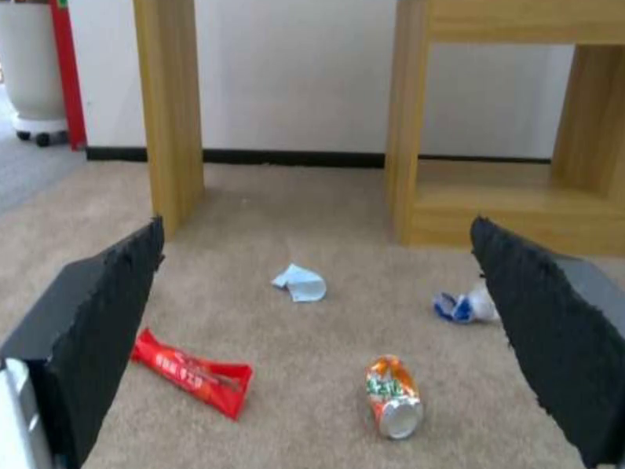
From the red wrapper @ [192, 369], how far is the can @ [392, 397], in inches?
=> 12
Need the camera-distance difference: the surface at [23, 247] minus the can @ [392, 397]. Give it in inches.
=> 16
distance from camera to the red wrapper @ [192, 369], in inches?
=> 23
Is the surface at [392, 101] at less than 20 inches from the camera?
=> no
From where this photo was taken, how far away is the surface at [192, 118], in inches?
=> 47
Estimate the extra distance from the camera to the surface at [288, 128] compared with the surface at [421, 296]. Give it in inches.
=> 28
